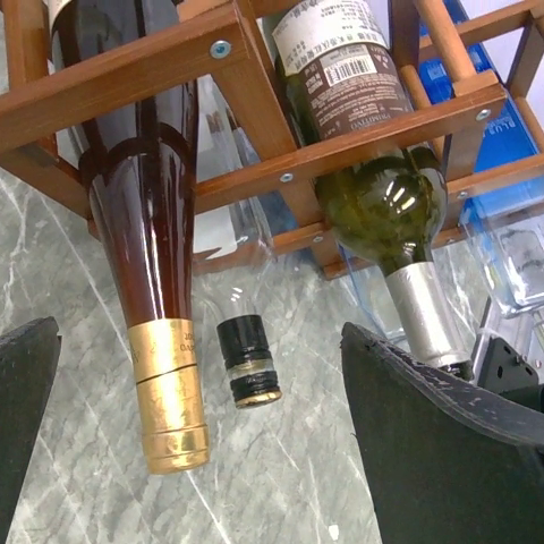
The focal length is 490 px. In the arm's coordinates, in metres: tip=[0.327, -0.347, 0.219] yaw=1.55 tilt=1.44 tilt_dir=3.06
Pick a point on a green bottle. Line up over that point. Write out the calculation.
Green bottle: at (381, 197)
Spot straight below the gripper: (70, 448)
Offset right in the picture ≈ 0.125 m
Offset up in the picture ≈ 0.123 m
Picture right, in the arm's axes = (cos(yaw), sin(yaw)) = (cos(1.55), sin(1.55)) = (0.021, 1.000)
Picture up, in the arm's axes = (-sin(yaw), cos(yaw)) = (-1.000, 0.021)
Move = offset right × picture right + offset up × picture up = 0.125 × (0.021, 1.000) + 0.123 × (-1.000, 0.021) = (-0.120, 0.128) m
New position = tip + move = (0.327, -0.347) + (-0.120, 0.128) = (0.207, -0.219) m
Length of the move = √((-0.120)² + 0.128²) = 0.175 m
Lined up to begin with (within 0.02 m)? 0.175 ≥ 0.02, so no
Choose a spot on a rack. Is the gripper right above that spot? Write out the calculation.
Rack: at (1, 127)
Spot straight below the gripper: (70, 448)
Offset right in the picture ≈ -0.073 m
Offset up in the picture ≈ 0.081 m
Picture right, in the arm's axes = (cos(yaw), sin(yaw)) = (cos(1.55), sin(1.55)) = (0.021, 1.000)
Picture up, in the arm's axes = (-sin(yaw), cos(yaw)) = (-1.000, 0.021)
Move = offset right × picture right + offset up × picture up = -0.073 × (0.021, 1.000) + 0.081 × (-1.000, 0.021) = (-0.083, -0.071) m
New position = tip + move = (0.327, -0.347) + (-0.083, -0.071) = (0.244, -0.418) m
Length of the move = √((-0.083)² + (-0.071)²) = 0.109 m
Lined up (within 0.02 m)? 0.109 ≥ 0.02, so no
